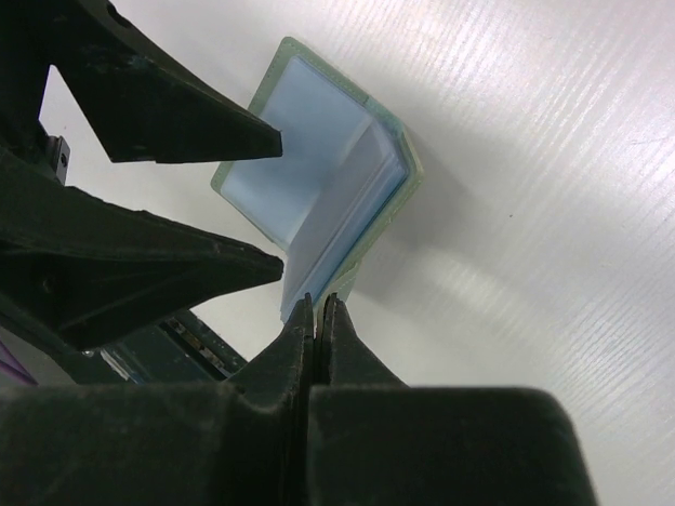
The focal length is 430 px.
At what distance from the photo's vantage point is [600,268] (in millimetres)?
190

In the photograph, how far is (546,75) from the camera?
0.603 feet

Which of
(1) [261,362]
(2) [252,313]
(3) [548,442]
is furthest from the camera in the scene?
(2) [252,313]

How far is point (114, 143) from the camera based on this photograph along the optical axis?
0.181 m

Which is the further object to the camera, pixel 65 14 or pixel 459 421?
pixel 65 14

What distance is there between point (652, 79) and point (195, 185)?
25.1cm

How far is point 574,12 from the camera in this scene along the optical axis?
0.574 ft

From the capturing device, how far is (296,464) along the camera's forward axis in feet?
0.197

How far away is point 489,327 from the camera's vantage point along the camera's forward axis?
0.217m

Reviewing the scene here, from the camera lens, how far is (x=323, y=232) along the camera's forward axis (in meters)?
0.193

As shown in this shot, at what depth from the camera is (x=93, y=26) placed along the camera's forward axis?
0.140 meters

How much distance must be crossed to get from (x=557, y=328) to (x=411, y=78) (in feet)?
0.464

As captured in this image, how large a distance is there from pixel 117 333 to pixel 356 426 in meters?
0.147

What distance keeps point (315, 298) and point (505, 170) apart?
0.356 feet

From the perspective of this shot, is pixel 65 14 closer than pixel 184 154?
Yes

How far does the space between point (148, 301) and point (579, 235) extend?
0.185 meters

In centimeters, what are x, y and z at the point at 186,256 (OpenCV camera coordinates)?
(-4.8, 0.1, 13.5)

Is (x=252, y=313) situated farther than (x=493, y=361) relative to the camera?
Yes

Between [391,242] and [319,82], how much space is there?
94 millimetres

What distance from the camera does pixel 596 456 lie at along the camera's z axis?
0.208 m

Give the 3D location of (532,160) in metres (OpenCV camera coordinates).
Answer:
(0.090, -0.042, 0.193)

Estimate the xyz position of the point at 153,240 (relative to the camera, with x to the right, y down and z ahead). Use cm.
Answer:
(-5.4, -0.4, 12.5)

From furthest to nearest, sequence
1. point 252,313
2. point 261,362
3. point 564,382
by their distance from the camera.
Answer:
point 252,313 > point 564,382 > point 261,362
